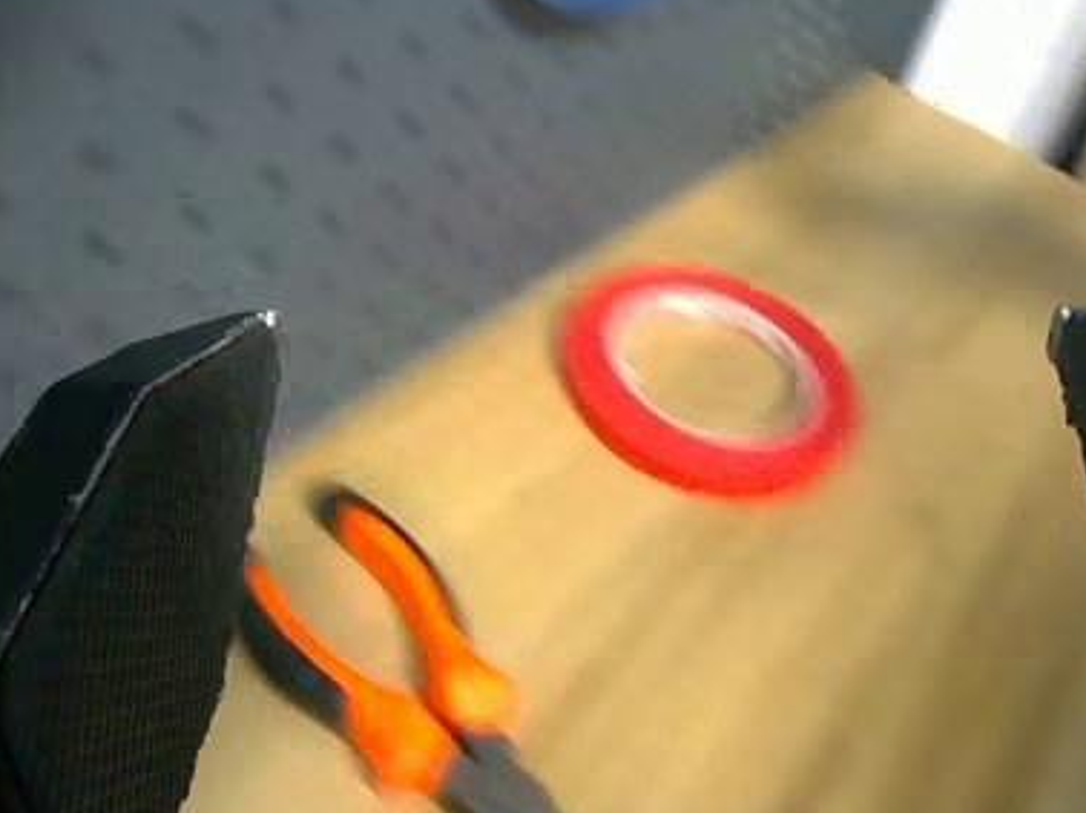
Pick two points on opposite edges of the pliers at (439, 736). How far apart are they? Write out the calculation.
Physical size: about 4.0 cm
Opposite edges: (385, 791), (502, 676)
Apparent size = sqrt((502 - 385)^2 + (791 - 676)^2) = 164 px
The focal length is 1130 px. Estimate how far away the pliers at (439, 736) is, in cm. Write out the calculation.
Depth = focal length * physical size / apparent size = 1130 * 4.0 / 164 = 27.6 cm
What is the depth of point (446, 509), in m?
0.353
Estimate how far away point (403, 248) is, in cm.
35.5
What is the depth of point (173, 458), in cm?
7.9
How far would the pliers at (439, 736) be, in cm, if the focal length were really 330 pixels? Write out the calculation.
Depth = focal length * physical size / apparent size = 330 * 4.0 / 164 = 8.0 cm
